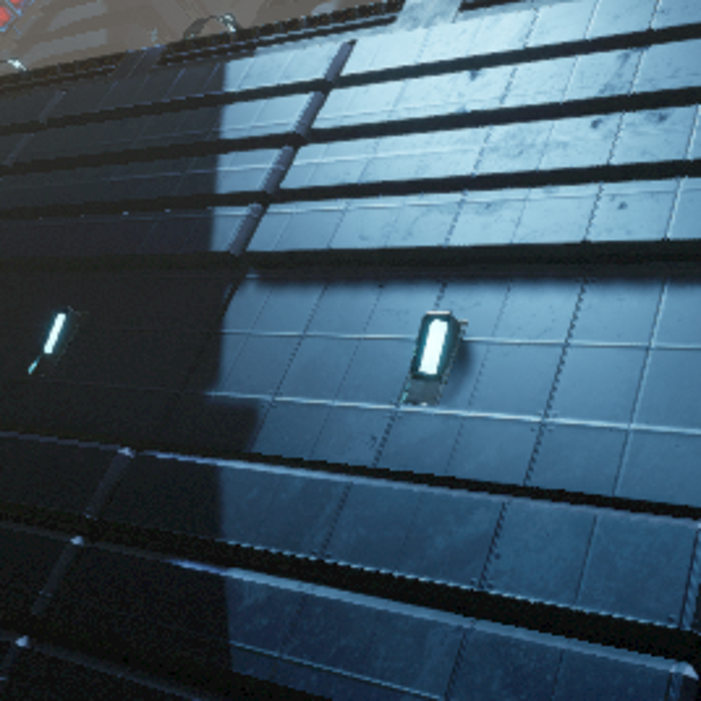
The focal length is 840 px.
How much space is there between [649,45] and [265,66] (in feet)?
18.6

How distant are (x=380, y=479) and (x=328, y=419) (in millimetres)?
1101

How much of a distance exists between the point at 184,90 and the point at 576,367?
330 inches

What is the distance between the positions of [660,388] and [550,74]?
4.13 meters

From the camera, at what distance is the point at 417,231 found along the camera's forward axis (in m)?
8.49

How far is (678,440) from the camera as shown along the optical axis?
5.91m

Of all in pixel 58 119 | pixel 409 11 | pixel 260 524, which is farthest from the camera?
pixel 58 119

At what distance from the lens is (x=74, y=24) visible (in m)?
53.3

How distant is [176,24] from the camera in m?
50.4

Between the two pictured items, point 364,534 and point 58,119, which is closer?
point 364,534

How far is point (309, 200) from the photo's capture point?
10.0m

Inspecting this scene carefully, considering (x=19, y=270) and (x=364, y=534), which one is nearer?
(x=364, y=534)

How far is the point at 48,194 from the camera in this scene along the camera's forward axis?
13206mm

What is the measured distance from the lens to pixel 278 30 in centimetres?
1367

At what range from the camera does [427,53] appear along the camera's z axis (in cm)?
1019

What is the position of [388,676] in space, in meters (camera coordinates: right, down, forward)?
(0.31, 2.31, 6.03)

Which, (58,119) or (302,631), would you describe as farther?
(58,119)

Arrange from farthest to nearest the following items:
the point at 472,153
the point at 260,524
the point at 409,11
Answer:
the point at 409,11 → the point at 472,153 → the point at 260,524

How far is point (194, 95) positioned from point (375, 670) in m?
9.13

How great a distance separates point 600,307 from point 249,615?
151 inches

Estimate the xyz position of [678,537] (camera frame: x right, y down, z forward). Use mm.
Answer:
(2214, 1267, 5320)

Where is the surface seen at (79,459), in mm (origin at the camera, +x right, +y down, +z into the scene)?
(-2613, 1098, 9349)

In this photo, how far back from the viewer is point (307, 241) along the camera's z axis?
30.7 ft
